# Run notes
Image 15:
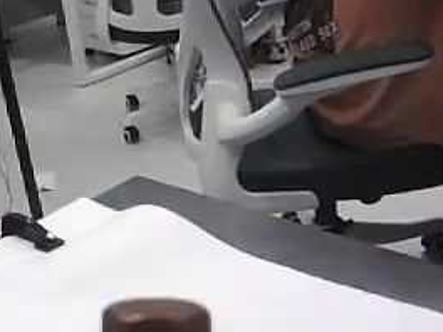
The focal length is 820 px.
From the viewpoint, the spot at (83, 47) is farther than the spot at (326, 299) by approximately 10 ft.
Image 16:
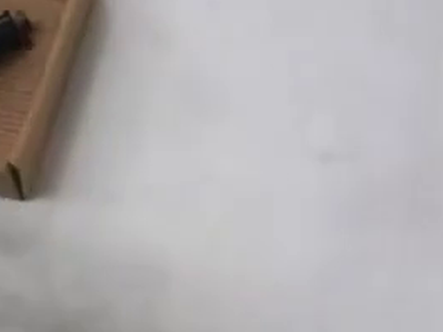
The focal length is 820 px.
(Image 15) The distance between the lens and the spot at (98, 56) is 13 ft.
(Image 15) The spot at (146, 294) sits 2 ft from the camera.
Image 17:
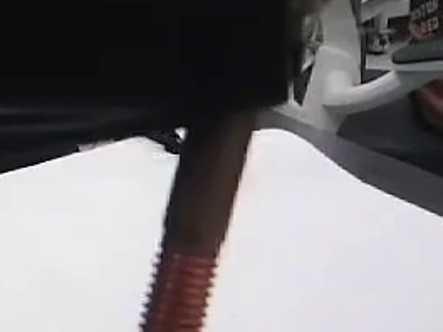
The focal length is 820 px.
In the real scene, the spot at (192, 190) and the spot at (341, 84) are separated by 5 ft, point to point.
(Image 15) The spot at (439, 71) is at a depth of 5 ft.
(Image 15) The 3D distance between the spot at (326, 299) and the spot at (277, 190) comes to 3 ft.
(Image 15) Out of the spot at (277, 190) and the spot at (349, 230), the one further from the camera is the spot at (349, 230).
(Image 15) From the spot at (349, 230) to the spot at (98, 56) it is 7 ft.
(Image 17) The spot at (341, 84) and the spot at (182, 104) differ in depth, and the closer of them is the spot at (182, 104).
